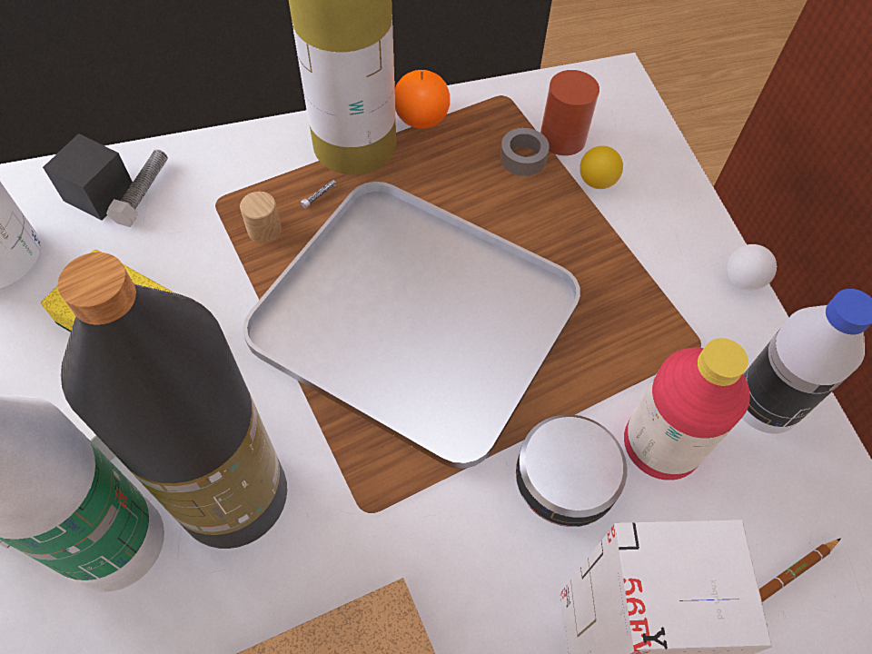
Would you say the ball seen at <751, 267> lies more than 40 inches from where the camera is?
Nope
Which of the bottle seen at <169, 402> or the bolt seen at <137, 190> is the shorter distance from the camera? Answer in a sentence.
Between the bottle seen at <169, 402> and the bolt seen at <137, 190>, the lens is nearest to the bottle.
Quick check: how far is the bottle seen at <169, 402> from the ball seen at <751, 267>? Answer in a sentence.
The bottle seen at <169, 402> and the ball seen at <751, 267> are 21 inches apart.
depth from camera for the cube seen at <88, 175>
Answer in a sentence.
The distance from the camera to the cube seen at <88, 175> is 28 inches.
Range to point <346, 562>? Answer in a sentence.
Point <346, 562> sits 23 inches from the camera.
From where this photo was taken, how far away is point <716, 481>? Answer in a sentence.
The camera is separated from point <716, 481> by 25 inches.
